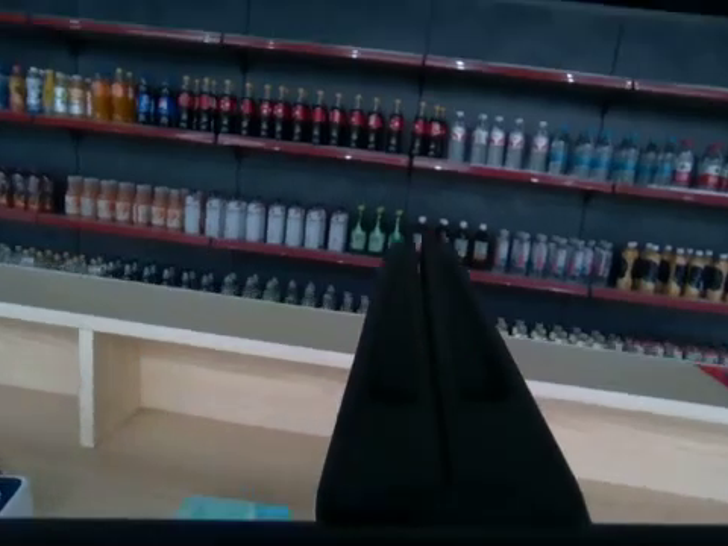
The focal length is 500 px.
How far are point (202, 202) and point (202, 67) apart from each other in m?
0.58

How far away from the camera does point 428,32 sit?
2085 mm

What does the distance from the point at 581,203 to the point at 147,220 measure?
1.78 meters

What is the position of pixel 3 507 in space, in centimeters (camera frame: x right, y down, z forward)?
(-30.2, 19.7, 43.2)

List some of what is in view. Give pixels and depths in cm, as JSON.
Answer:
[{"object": "shelves", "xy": [354, 153], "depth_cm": 194.6}]

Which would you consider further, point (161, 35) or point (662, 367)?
point (161, 35)

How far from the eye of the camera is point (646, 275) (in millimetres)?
1805

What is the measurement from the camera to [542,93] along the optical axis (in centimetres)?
200.4

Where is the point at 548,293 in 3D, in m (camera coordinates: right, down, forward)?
(0.743, 0.084, 1.984)

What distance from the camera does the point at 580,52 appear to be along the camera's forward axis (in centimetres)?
203.7

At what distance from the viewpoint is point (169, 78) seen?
2.17 meters

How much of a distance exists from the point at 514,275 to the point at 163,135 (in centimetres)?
147.2

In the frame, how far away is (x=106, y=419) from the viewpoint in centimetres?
63.0

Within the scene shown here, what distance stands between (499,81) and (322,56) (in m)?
0.71

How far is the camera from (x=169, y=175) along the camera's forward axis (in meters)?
2.22

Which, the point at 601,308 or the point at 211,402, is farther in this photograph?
the point at 601,308

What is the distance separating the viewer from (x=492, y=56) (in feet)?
6.81

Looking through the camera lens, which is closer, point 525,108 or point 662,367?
point 662,367
